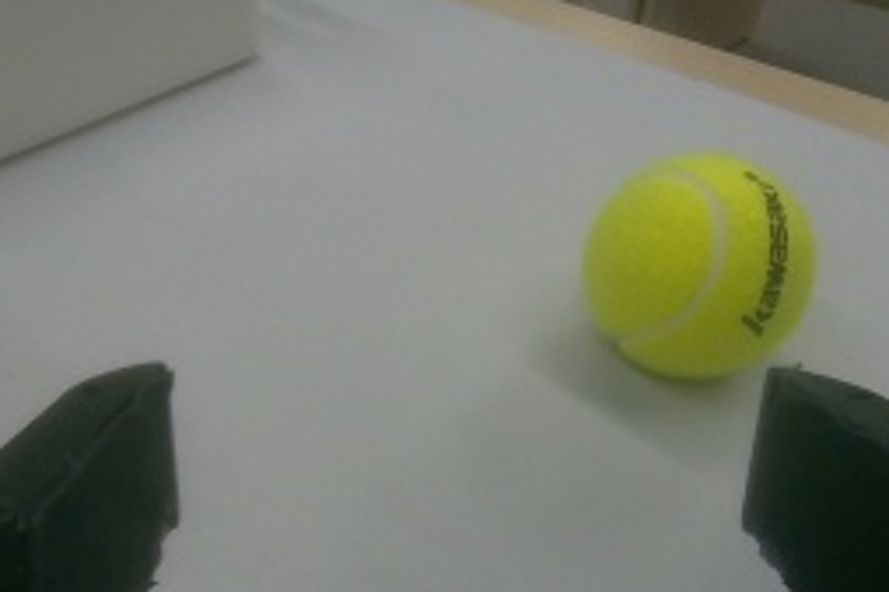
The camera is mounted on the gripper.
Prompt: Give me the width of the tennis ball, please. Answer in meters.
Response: Roughly 0.062 m

